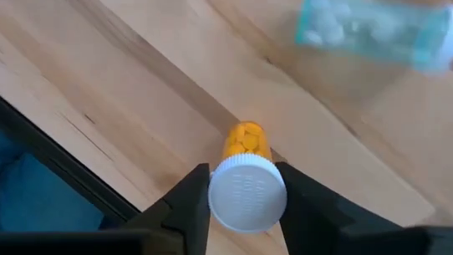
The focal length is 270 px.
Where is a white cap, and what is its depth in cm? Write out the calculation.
Pixel: (246, 188)
Endpoints: (247, 154), (247, 232)
Span in the image = 232 - 154 = 78 px
True span ≈ 2.6 cm
Depth = focal length · true span / span in the image = 270 · 2.6 / 78 = 9.0 cm
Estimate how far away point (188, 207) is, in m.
0.069
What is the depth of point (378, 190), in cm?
15.7
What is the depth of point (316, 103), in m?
0.146
